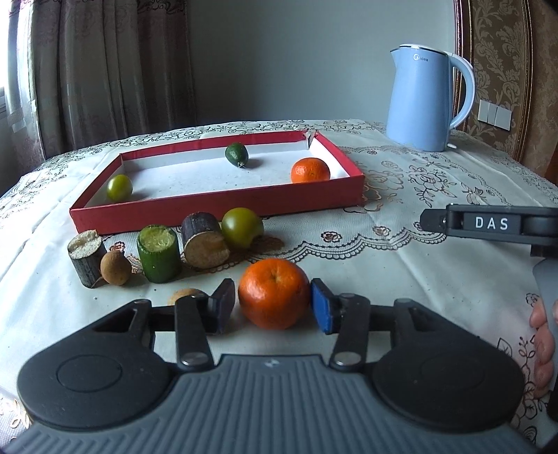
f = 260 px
To swap the places of the brown longan and the dark green fruit located at (236, 154), which way in the image must the brown longan move, left or right?
[A] right [B] left
Answer:
A
If the brown longan were slid sideways to the nearer side edge of the photo, which edge would it reach, left or right?
[A] right [B] left
Answer:
B
When painting this scene from back to front, would the orange mandarin located at (273, 293) be painted before the blue electric kettle?
[A] yes [B] no
Answer:
B
Would a student be correct in claiming the camera is closer to the brown longan than to the blue electric kettle?
[A] yes [B] no
Answer:
A
If a card slides sideways across the lens and the orange mandarin located at (273, 293) is still visible after the blue electric kettle is hidden, which side did the card come from, right or left?
[A] right [B] left
Answer:
A
To move the view from the green tomato-like fruit located at (241, 227) over to the yellow-green fruit located at (119, 187), should the camera pan right or left?
[A] right [B] left
Answer:
B
